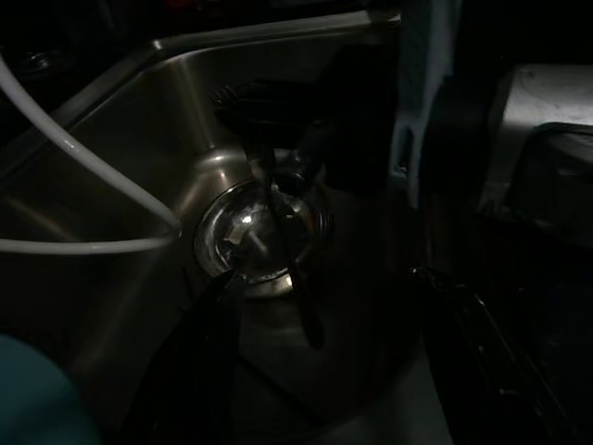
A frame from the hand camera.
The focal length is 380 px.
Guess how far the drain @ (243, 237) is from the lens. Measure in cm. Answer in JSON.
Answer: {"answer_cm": 46.6}
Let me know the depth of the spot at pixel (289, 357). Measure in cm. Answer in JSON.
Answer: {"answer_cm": 37.8}
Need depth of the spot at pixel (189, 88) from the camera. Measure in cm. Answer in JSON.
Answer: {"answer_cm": 55.0}
